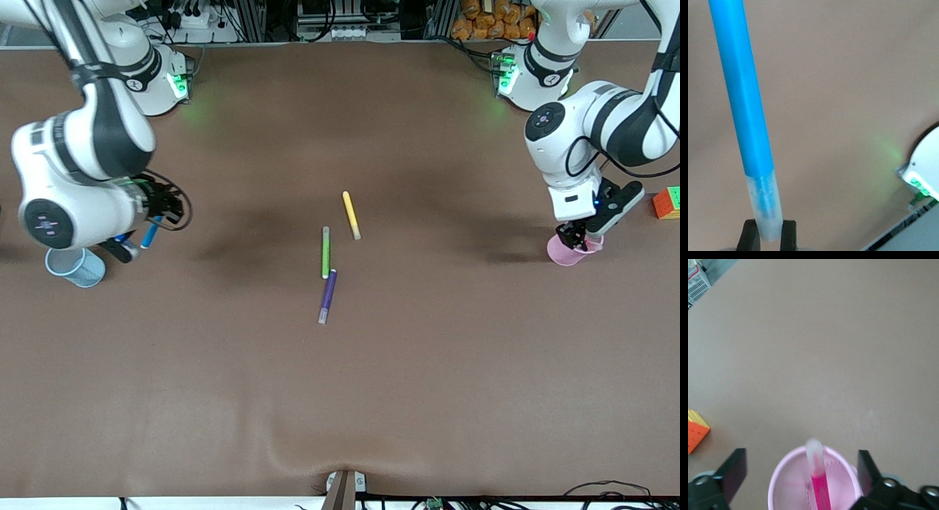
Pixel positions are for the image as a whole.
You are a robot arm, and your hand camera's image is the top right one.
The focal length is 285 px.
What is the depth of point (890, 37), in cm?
38.0
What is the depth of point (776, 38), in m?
0.327
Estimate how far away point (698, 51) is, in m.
0.306
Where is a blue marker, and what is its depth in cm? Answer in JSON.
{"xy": [740, 94], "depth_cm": 13.0}
